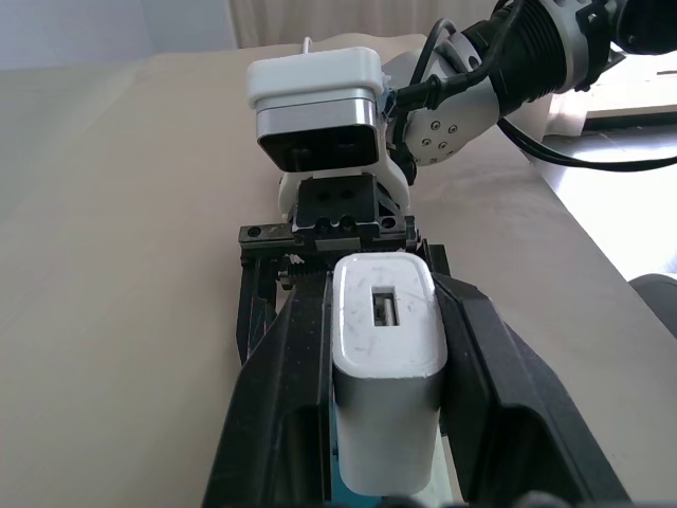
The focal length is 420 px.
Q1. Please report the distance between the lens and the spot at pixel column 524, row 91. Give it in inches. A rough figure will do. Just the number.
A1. 9

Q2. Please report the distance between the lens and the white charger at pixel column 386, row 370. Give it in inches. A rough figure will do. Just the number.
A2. 3

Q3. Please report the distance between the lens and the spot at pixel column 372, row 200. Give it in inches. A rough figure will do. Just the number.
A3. 7

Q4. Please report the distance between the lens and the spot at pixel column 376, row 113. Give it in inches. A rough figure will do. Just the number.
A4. 6

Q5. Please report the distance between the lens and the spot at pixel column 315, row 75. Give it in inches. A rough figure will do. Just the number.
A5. 5

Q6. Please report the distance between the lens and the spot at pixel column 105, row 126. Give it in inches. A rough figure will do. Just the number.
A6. 16

